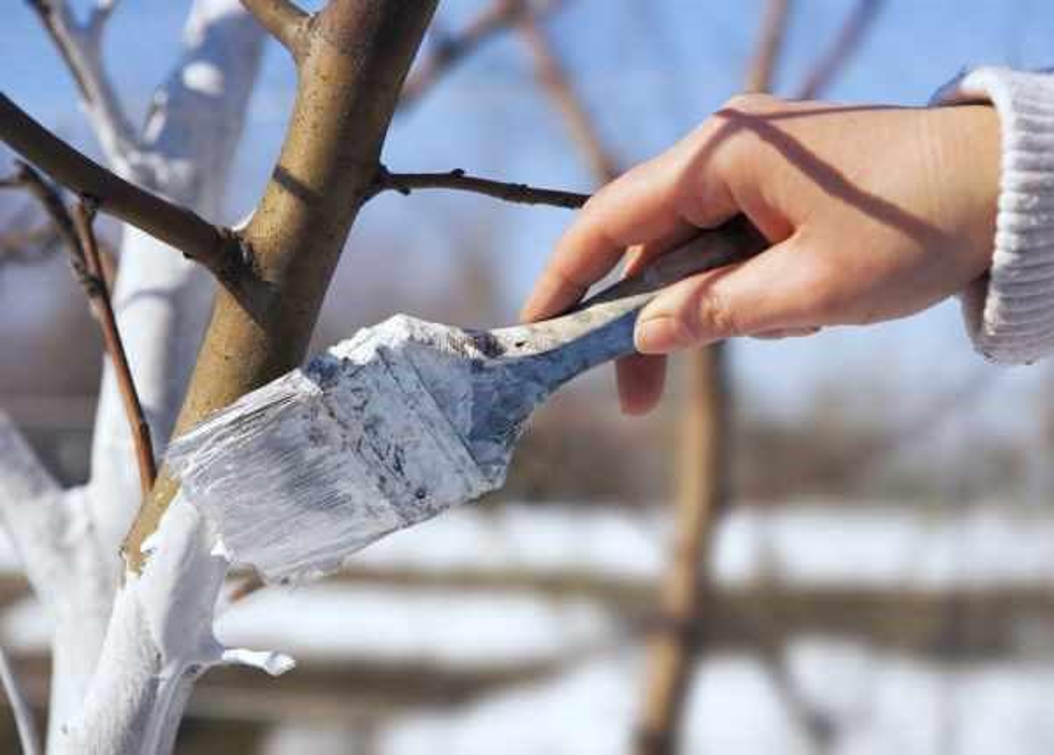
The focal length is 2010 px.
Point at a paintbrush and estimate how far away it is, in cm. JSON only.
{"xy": [403, 424], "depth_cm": 64.3}
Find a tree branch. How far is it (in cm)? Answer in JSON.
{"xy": [113, 345], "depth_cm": 73.3}
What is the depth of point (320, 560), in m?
0.665
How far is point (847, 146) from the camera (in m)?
0.665
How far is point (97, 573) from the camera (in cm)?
85.1
